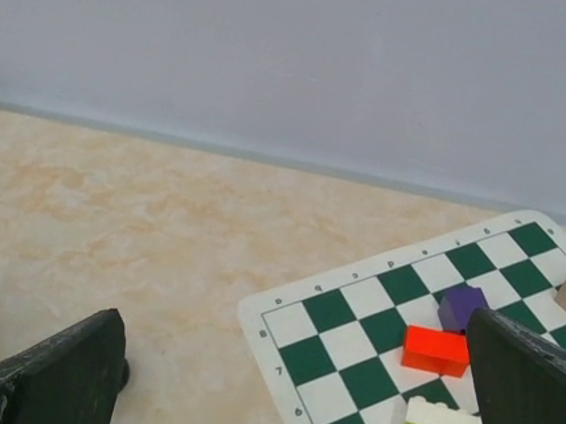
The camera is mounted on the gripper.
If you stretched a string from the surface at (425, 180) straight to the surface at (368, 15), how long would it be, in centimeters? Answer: 19
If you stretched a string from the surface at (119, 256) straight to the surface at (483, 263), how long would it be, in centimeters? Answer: 34
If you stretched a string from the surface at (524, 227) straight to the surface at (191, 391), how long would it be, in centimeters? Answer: 36
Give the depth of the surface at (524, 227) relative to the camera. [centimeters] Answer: 57
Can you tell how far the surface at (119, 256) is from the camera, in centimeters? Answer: 53
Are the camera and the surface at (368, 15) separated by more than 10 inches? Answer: Yep
